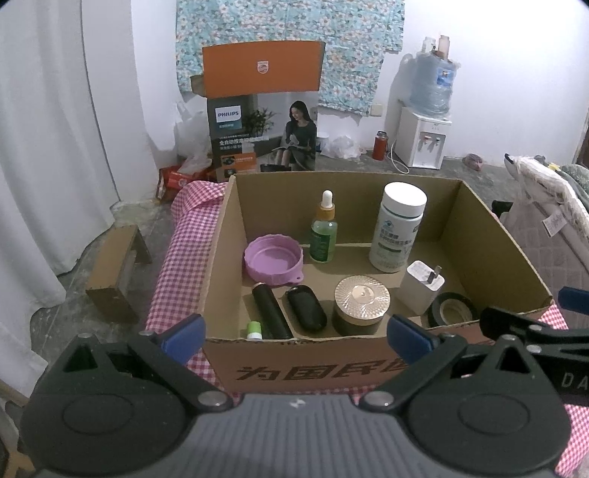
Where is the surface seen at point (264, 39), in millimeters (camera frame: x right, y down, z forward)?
(-177, -1175, 1329)

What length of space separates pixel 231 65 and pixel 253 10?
771 mm

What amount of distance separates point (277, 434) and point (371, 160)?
5.819ft

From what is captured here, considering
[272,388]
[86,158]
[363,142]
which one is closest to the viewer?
[272,388]

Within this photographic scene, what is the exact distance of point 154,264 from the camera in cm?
98.3

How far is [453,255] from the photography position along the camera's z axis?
1.181 feet

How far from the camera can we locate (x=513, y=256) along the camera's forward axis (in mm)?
236

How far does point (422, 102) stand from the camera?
1.43m

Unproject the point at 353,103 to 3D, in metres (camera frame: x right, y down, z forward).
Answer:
(0.367, -0.860, 1.592)

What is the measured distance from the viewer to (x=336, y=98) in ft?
5.17

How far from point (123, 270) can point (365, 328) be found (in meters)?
0.79

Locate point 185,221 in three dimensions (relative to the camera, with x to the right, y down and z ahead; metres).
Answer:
(-0.173, -0.029, 0.422)

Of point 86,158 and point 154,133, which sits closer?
point 86,158

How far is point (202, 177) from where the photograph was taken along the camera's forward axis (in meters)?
1.27

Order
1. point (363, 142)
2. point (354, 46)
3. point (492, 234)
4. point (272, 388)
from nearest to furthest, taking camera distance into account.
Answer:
point (272, 388), point (492, 234), point (354, 46), point (363, 142)

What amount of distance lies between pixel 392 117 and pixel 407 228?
1647 millimetres

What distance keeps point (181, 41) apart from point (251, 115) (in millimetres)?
923

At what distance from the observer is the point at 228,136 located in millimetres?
1051

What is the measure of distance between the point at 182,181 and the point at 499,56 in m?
2.20

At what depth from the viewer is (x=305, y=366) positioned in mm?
190

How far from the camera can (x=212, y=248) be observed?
0.22 m

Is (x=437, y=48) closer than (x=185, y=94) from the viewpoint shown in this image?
Yes
